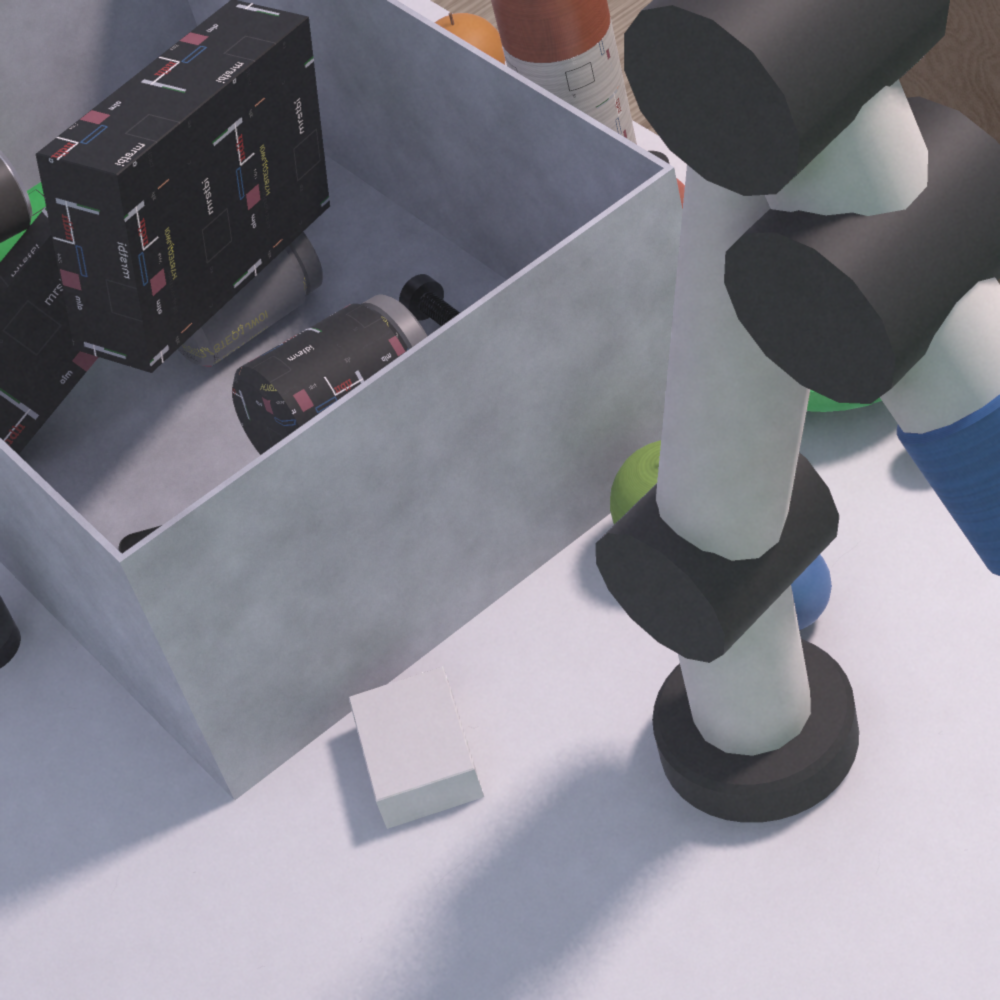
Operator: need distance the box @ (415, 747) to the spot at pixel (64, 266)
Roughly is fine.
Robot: around 0.4 metres
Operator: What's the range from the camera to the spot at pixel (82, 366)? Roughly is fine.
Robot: around 1.7 metres
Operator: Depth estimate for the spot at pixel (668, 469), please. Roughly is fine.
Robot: around 1.2 metres
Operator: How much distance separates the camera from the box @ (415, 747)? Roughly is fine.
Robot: around 1.4 metres
